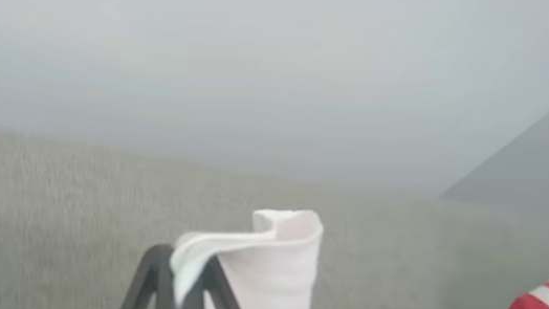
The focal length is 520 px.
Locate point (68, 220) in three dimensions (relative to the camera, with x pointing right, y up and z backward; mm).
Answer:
(-112, -36, -267)

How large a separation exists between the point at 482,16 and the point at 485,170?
10.22 inches

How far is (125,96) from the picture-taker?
1.527ft

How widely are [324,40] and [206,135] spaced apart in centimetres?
15.1

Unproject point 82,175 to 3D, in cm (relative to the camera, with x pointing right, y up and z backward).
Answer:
(-11.3, -1.2, -29.0)

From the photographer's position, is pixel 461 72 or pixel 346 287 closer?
pixel 346 287

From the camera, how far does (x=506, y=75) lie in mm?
552

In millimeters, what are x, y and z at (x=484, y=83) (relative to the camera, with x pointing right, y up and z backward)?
(204, 70, -555)

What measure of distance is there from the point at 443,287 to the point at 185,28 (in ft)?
0.912

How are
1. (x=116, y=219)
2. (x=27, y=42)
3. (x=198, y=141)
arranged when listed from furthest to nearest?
(x=198, y=141), (x=27, y=42), (x=116, y=219)

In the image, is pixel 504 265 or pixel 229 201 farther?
pixel 504 265

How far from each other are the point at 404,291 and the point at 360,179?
0.948 feet

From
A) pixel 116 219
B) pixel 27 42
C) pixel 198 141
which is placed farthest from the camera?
pixel 198 141

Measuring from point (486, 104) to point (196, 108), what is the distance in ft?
0.999

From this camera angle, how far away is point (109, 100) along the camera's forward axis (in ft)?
1.526

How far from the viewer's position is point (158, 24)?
1.357 ft

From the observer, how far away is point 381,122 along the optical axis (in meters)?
0.572

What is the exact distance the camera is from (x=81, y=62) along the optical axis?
426 mm

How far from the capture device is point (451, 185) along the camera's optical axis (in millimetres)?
701

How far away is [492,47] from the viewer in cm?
51.6

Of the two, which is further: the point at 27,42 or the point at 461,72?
the point at 461,72

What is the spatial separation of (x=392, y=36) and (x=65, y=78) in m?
0.289

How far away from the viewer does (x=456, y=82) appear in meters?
0.544
